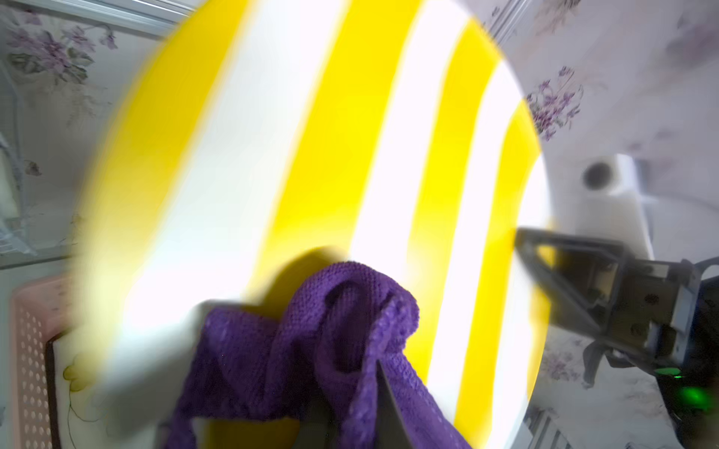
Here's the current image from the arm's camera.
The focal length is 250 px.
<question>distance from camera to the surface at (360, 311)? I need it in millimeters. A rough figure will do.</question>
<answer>~80mm</answer>
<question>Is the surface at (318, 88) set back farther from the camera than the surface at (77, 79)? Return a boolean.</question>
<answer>false</answer>
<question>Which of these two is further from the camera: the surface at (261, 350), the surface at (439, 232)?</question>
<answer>the surface at (439, 232)</answer>
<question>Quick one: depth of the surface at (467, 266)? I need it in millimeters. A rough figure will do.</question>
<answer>~151mm</answer>
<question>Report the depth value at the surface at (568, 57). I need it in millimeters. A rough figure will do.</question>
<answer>~554mm</answer>
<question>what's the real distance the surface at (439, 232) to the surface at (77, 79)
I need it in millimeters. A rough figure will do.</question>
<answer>~473mm</answer>
